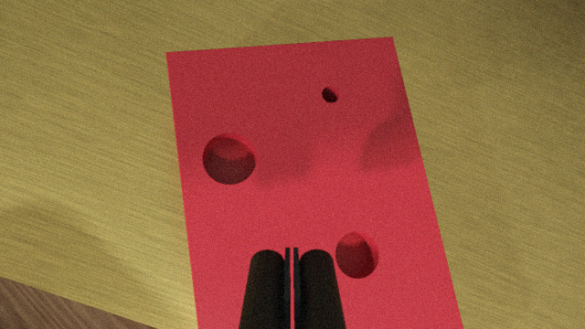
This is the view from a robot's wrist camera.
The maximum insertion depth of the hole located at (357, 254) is 1.4 centimetres.
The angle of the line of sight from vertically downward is 15 deg.
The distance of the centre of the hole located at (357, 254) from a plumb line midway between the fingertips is 3.7 centimetres.
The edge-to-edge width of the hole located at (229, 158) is 2.4 centimetres.
